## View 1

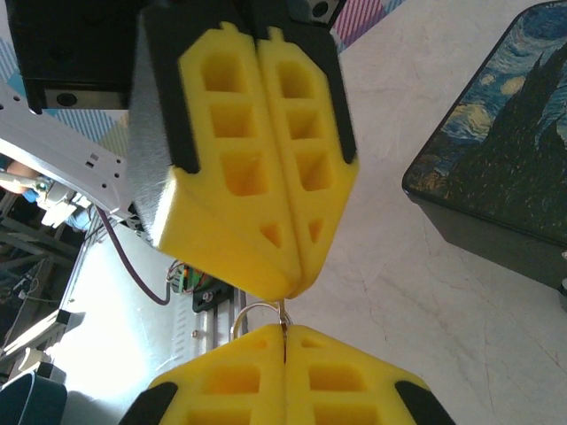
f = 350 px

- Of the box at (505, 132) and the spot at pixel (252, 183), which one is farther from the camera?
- The box at (505, 132)
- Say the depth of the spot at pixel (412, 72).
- 45 cm
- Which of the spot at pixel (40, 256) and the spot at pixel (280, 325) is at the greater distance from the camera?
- The spot at pixel (40, 256)
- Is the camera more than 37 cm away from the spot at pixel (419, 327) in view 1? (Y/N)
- N
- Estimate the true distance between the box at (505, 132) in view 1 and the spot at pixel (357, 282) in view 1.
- 18 cm
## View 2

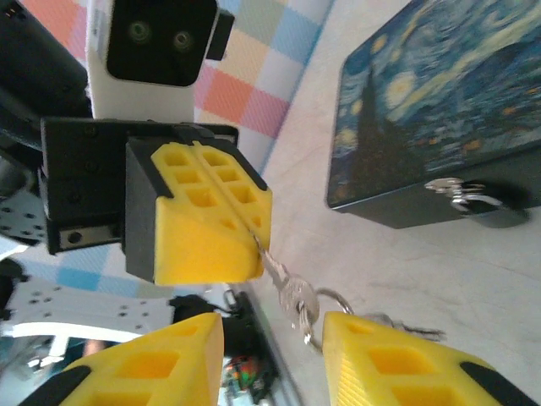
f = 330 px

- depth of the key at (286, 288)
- 11 cm
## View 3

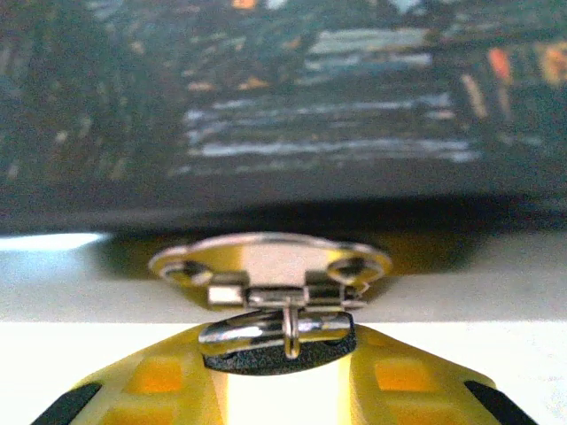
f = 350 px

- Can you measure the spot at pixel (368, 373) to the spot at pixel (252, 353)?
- 2 cm
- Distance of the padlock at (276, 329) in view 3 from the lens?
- 7 cm
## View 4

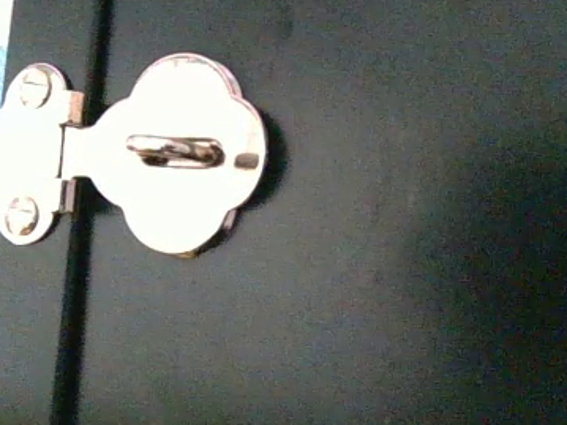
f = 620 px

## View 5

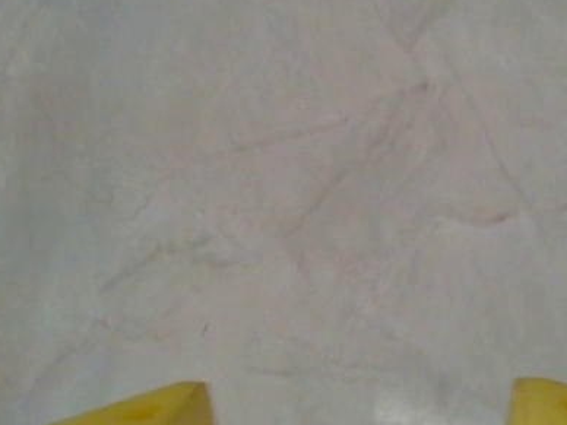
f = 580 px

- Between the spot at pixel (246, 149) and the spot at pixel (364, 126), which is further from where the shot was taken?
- The spot at pixel (246, 149)
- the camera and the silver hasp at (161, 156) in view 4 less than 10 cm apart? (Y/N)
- Y
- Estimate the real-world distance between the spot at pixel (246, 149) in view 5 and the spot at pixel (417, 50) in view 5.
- 9 cm
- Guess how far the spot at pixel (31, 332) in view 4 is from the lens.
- 9 cm
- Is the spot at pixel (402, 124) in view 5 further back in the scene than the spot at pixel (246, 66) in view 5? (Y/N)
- N
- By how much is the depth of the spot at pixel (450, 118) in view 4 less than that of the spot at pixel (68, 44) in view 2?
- 52 cm
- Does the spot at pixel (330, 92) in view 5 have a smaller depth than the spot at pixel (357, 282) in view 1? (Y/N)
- Y
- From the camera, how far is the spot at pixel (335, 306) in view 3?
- 7 cm
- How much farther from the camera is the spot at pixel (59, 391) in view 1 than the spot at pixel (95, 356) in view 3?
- 41 cm
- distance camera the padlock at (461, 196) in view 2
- 22 cm
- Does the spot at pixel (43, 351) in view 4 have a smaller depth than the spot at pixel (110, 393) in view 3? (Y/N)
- N
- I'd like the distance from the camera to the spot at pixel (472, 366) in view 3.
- 17 cm
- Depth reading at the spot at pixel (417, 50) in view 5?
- 20 cm
